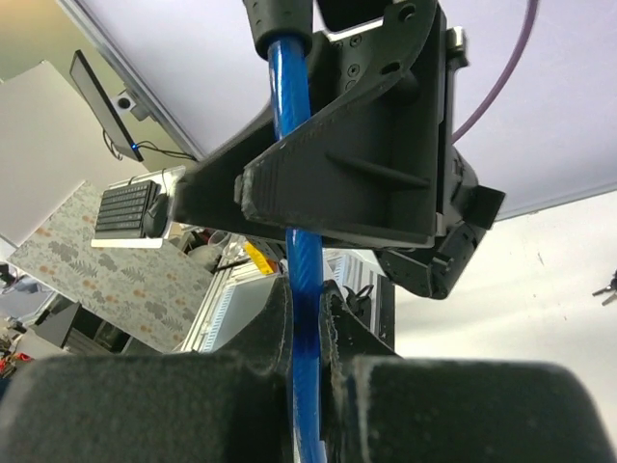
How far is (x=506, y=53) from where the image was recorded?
0.645 m

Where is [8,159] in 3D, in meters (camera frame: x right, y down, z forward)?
(-1.639, -0.412, 2.014)

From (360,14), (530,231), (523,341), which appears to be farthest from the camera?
(530,231)

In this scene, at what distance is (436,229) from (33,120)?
2.698 meters

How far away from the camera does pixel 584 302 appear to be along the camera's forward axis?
60.0 cm

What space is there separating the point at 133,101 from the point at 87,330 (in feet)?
7.588

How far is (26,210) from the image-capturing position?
6.616ft

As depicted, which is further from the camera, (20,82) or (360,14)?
(20,82)

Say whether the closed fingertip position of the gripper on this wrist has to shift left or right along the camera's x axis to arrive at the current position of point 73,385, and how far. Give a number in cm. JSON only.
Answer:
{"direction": "left", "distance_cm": 2.0}

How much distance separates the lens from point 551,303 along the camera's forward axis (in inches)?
24.63

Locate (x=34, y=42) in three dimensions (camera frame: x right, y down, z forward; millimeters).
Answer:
(-1549, -1076, 2083)

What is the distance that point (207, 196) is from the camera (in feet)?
0.397

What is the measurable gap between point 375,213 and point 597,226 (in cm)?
73.6

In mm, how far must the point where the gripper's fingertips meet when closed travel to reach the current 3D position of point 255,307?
906

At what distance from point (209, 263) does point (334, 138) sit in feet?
9.409

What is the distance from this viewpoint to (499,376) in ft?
0.107

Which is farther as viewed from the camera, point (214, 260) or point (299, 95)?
point (214, 260)

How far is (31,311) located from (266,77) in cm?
237.7

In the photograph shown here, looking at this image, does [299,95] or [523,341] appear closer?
[299,95]

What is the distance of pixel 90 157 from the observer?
238.9 cm

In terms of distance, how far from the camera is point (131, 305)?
2244 millimetres

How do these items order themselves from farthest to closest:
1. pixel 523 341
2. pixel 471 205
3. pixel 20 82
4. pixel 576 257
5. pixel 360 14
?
pixel 20 82 > pixel 576 257 > pixel 523 341 > pixel 471 205 > pixel 360 14

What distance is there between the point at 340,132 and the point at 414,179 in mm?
36

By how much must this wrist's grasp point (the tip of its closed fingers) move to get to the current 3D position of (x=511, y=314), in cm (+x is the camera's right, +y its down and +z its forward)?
(34.6, 11.8, 49.9)

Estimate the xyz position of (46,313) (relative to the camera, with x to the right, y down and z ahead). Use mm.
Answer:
(-1372, 399, 1931)

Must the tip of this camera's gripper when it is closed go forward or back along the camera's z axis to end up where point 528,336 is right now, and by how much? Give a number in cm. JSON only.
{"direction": "forward", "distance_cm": 45.9}

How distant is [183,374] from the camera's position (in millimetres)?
33
